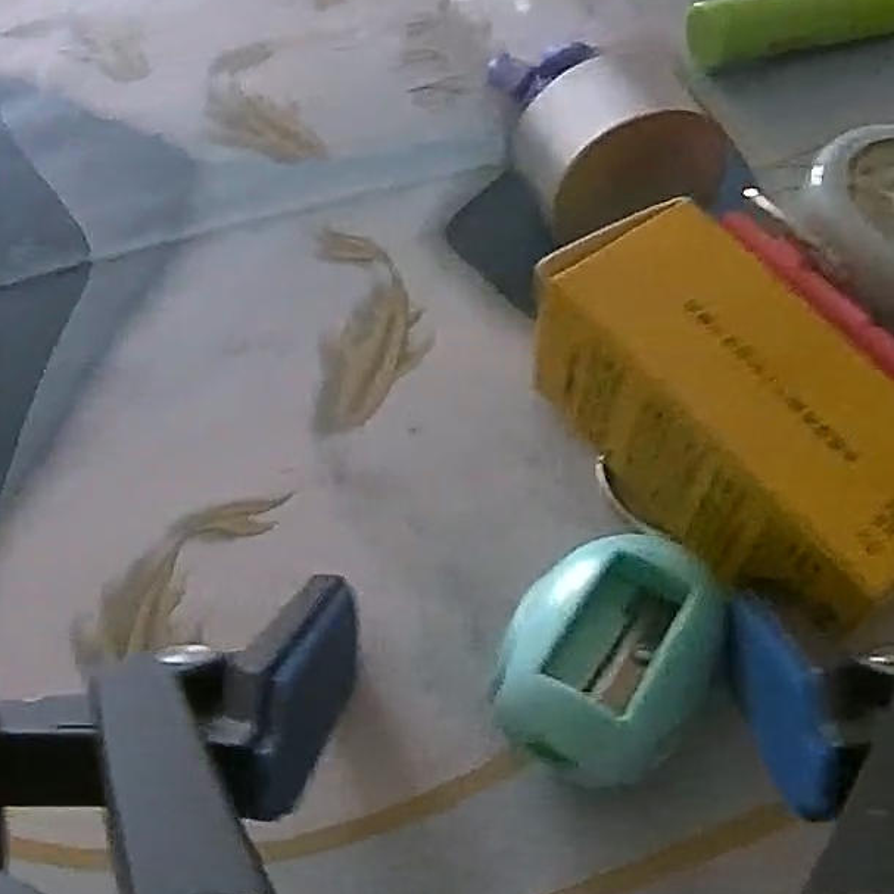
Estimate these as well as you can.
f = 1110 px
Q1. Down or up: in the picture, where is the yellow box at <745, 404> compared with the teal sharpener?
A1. up

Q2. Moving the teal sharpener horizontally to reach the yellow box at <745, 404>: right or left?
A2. right

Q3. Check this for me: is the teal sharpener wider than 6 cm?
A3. no

